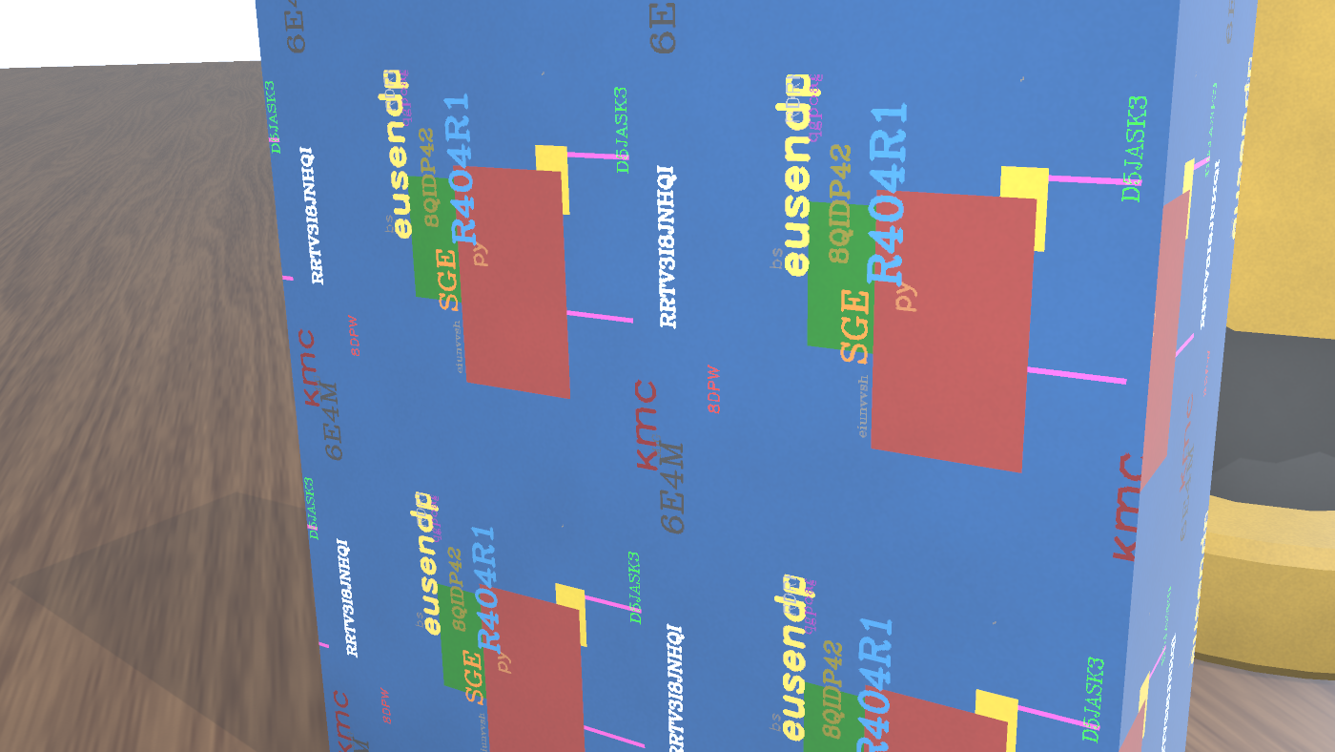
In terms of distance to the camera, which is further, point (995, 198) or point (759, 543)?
point (759, 543)

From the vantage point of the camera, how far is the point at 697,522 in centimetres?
21.6

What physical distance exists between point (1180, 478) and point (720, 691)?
0.08 m

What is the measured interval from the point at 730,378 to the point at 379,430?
7.8cm

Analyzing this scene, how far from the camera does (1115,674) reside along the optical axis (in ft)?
0.60

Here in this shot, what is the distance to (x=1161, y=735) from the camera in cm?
21.9

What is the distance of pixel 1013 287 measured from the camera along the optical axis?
17.9 cm

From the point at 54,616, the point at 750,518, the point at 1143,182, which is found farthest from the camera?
the point at 54,616

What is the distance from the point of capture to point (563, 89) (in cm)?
20.9

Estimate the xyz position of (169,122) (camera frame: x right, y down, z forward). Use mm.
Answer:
(-787, -400, 2091)

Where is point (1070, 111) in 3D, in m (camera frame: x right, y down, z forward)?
(0.052, -0.034, 0.169)

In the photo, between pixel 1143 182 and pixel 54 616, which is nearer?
pixel 1143 182

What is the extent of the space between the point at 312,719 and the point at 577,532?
12.6 cm

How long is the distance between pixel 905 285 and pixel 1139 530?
0.05m

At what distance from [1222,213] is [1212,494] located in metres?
0.17

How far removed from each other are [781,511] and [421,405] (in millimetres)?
74

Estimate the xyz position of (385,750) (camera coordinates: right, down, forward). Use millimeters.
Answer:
(-58, 77, 271)

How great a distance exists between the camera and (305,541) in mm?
427

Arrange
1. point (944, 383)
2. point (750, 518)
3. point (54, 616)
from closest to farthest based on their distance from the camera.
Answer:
point (944, 383), point (750, 518), point (54, 616)

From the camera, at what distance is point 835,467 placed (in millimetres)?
200

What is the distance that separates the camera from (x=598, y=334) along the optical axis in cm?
21.7

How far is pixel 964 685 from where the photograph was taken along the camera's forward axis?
19.7 cm
